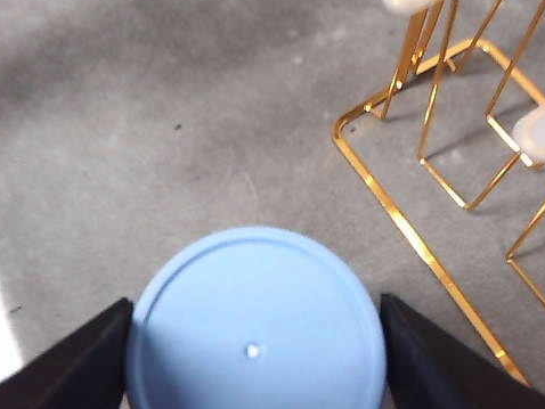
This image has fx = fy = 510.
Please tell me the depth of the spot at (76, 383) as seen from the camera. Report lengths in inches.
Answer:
3.6 inches.
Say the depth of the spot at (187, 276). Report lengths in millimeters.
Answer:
119 millimeters.
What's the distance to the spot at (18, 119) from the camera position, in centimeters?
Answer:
37.4 centimeters.
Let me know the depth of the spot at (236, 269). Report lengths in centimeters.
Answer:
11.8 centimeters.
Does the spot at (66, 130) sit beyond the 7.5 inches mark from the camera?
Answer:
Yep.
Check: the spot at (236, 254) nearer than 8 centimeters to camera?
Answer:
Nope.
